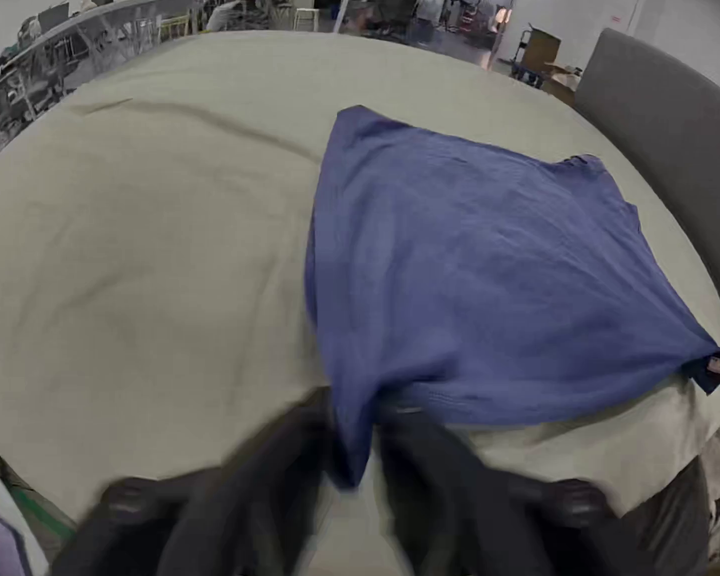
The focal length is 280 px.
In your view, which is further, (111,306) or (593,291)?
(593,291)

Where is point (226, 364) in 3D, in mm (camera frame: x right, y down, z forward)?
(-83, 49, 162)

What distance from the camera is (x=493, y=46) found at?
15.289ft

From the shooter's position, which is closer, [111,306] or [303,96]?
[111,306]

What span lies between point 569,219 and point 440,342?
28.9 cm

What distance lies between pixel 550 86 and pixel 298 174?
16.405 feet

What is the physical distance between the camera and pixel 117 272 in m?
0.177

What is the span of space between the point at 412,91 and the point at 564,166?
33.9cm

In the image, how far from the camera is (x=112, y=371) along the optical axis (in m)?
0.140

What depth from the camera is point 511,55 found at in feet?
15.417

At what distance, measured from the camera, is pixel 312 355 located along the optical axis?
17.8 cm

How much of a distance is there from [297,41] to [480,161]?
2.796 ft

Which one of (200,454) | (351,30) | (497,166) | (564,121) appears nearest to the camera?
(200,454)

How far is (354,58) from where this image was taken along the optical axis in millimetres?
604

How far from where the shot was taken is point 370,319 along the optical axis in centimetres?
17.4

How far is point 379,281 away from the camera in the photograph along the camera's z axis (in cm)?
18.5

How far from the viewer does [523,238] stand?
0.852 feet

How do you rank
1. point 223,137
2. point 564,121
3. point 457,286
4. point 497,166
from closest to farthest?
point 457,286 → point 223,137 → point 497,166 → point 564,121

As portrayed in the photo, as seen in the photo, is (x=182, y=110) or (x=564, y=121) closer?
(x=182, y=110)

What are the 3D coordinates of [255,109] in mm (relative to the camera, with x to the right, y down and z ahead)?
(-155, -263, 347)

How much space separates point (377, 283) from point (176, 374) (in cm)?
14.3

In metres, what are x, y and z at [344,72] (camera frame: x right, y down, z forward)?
(-0.032, -0.473, 0.507)

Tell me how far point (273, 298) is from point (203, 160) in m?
0.201
